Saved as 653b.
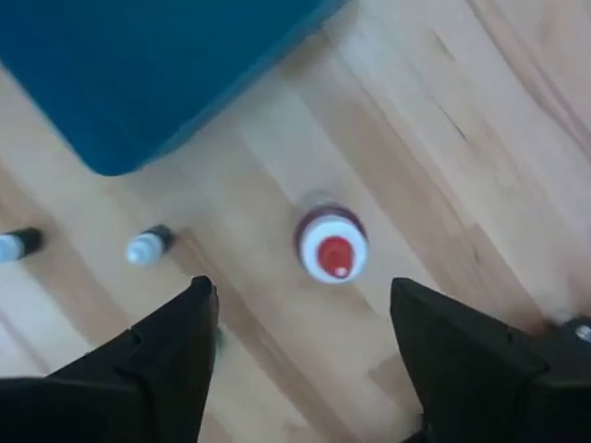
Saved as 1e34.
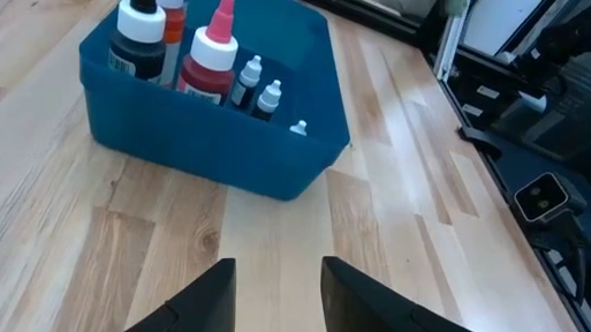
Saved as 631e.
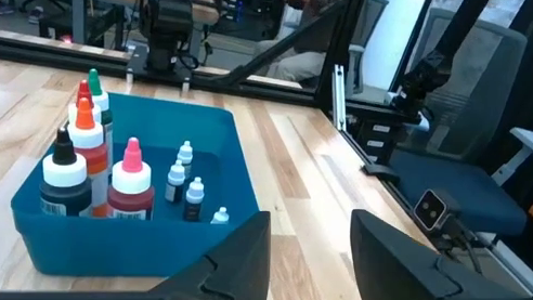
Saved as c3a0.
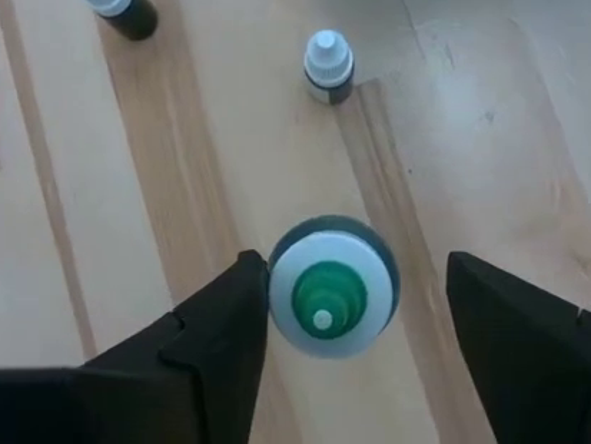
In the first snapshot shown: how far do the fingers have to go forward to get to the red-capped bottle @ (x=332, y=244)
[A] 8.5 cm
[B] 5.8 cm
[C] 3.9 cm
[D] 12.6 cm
B
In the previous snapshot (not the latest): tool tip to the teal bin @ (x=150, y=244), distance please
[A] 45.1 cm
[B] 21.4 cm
B
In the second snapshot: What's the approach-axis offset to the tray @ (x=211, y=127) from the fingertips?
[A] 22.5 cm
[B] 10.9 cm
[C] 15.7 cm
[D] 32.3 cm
C
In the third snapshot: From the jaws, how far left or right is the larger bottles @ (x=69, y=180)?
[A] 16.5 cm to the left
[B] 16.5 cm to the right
A
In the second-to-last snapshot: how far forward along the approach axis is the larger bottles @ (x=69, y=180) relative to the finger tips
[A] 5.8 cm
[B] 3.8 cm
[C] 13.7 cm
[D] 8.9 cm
C
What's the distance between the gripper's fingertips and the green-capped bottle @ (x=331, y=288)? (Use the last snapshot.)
1.4 cm
